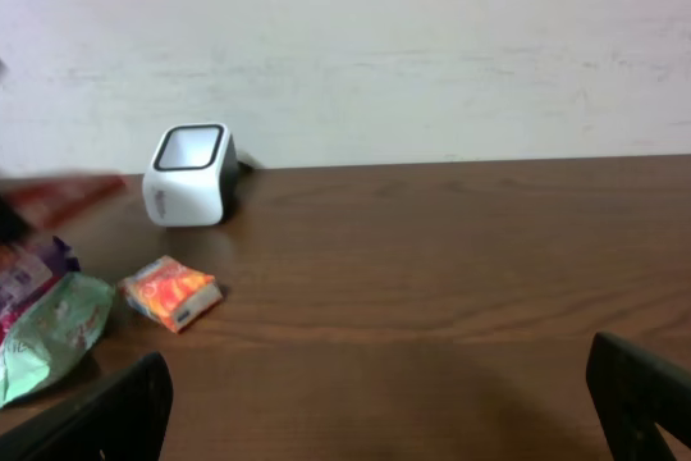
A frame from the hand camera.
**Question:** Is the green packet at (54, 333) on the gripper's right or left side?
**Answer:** left

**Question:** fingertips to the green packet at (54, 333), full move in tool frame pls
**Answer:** left by 0.232 m, then down by 0.125 m, then forward by 0.170 m

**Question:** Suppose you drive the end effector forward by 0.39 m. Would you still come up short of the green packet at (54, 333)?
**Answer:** no

